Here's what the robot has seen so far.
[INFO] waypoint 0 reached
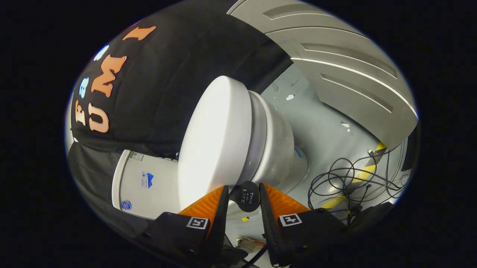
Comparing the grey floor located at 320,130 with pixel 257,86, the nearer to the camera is the grey floor located at 320,130.
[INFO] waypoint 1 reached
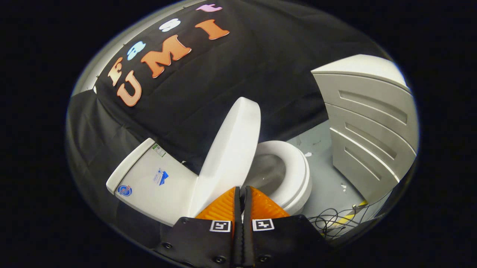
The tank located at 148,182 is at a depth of 332mm.
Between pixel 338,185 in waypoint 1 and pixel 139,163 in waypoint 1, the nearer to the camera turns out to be pixel 139,163 in waypoint 1.
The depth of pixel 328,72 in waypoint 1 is 212mm.
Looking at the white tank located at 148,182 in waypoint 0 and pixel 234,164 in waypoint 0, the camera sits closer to pixel 234,164 in waypoint 0.
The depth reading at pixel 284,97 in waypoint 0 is 673mm.
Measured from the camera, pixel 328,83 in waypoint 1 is 250mm away.
